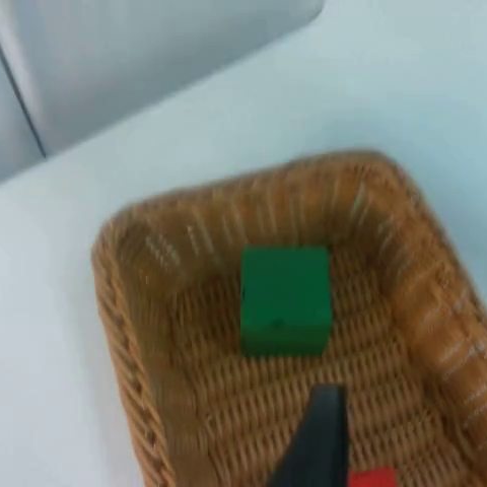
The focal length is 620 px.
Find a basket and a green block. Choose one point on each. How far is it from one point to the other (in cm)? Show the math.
Basket: at (445, 410), depth ≈ 36.3 cm
Green block: at (286, 315), depth ≈ 33.5 cm
Offset in the image plane ≈ 10.8 cm
Depth offset = 36.3 - 33.5 = 2.8 cm
Total distance = sqrt(offset in the image plane^2 + depth offset^2) = sqrt(10.8^2 + 2.8^2) = 11.2 cm
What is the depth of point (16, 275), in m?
0.401
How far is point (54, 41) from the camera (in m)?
0.418
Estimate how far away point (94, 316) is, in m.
0.392
